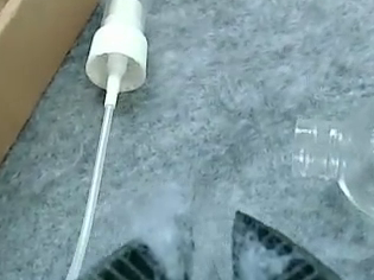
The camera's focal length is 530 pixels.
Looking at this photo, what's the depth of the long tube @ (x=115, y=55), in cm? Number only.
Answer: 20.3
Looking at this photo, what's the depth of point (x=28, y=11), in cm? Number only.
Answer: 19.9
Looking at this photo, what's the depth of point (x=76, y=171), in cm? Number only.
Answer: 20.2
